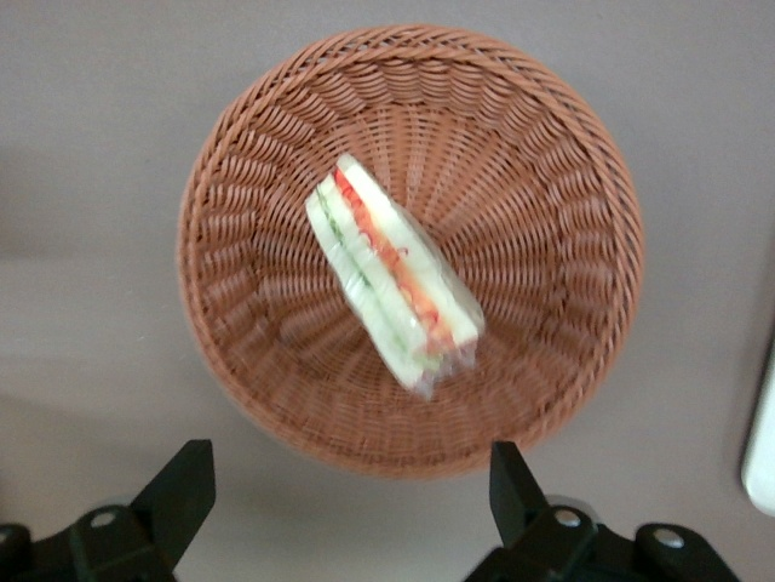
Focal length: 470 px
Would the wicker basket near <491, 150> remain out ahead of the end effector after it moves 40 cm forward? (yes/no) no
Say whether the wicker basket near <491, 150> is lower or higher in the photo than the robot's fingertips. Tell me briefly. In the photo, the wicker basket near <491, 150> appears higher than the robot's fingertips.
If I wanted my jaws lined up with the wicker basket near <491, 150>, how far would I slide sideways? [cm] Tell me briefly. It's 7.9 cm to the right.
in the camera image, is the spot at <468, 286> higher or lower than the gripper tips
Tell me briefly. In the camera image, the spot at <468, 286> appears higher than the gripper tips.
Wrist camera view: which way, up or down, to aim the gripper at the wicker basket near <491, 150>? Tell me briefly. Direction: up.
